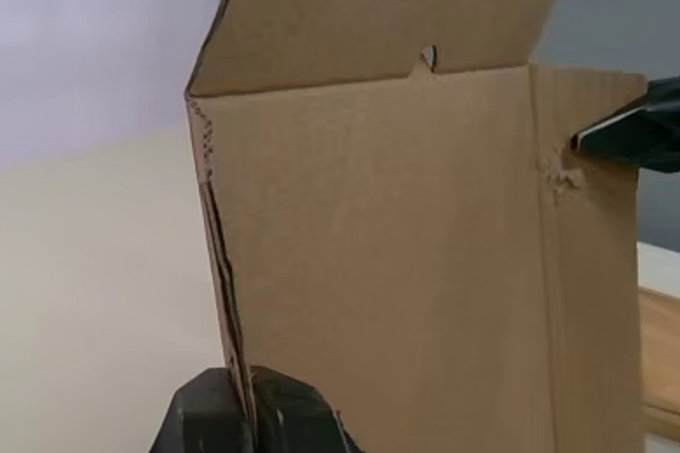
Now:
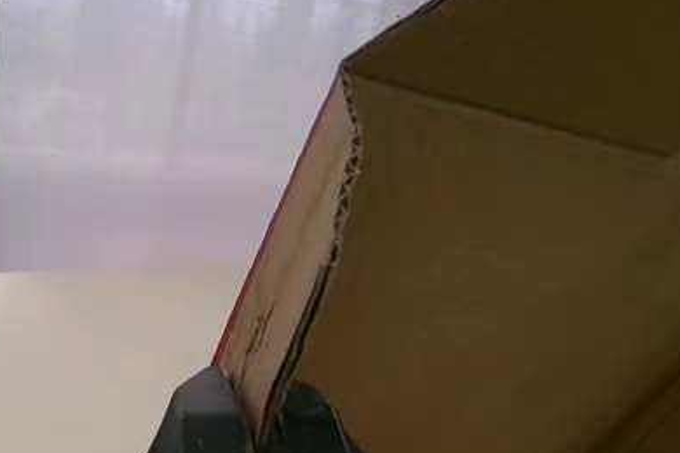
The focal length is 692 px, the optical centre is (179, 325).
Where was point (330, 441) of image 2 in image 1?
on the gripper
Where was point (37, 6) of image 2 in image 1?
out of view
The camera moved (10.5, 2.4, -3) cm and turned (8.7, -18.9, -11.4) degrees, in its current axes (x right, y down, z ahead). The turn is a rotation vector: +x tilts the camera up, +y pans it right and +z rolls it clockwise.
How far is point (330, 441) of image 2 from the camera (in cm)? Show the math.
Same point in image 1: it moves with the camera, so can't triangulate
Depth ≈ 7.2 cm
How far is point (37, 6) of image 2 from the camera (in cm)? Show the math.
Same point in image 1: out of view, so can't triangulate
Depth ≈ 67.9 cm
